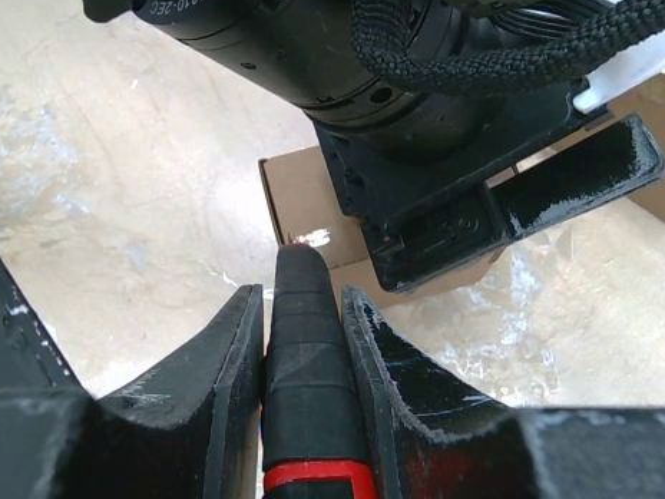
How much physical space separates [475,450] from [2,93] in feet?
1.507

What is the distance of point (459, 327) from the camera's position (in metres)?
0.333

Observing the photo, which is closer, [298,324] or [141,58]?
[298,324]

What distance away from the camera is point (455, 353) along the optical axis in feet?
1.076

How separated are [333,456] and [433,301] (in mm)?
256

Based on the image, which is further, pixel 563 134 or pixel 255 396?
pixel 563 134

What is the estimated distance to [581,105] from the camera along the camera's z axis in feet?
0.543

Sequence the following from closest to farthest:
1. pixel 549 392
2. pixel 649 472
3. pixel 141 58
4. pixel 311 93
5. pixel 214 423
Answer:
pixel 649 472 < pixel 214 423 < pixel 311 93 < pixel 549 392 < pixel 141 58

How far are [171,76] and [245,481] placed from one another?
1.174 ft

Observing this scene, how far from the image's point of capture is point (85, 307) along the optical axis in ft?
1.123

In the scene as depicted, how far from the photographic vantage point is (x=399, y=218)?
0.194m

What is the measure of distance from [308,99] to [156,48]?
1.046 ft

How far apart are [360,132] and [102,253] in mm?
251

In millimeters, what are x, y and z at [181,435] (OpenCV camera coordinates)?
(-15, 18, 55)

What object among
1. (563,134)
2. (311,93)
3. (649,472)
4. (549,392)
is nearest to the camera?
(649,472)

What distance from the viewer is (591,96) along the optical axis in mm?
164

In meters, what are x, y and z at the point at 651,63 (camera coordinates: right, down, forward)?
(0.086, -0.050, 0.153)

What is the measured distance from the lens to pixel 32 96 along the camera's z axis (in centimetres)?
40.0

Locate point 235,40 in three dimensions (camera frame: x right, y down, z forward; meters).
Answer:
(-0.020, -0.043, 0.113)

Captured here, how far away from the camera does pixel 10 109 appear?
0.396 m

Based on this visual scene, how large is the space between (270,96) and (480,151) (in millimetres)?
246

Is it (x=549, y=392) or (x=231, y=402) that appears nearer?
(x=231, y=402)

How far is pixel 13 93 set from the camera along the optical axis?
15.80 inches
